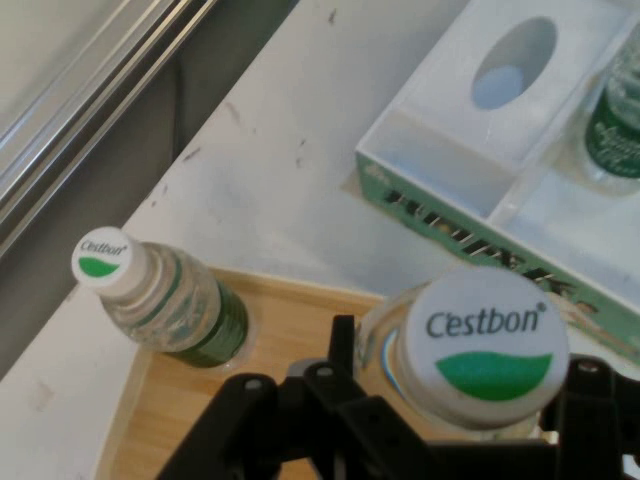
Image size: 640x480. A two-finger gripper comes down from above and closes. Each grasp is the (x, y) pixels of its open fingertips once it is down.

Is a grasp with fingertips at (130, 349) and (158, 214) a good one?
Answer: Yes

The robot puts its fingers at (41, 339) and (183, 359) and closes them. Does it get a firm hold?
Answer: No

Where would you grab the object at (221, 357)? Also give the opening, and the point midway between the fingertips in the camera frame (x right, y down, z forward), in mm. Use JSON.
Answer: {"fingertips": [[104, 329], [171, 237]], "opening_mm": 59, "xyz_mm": [-96, 23, 321]}

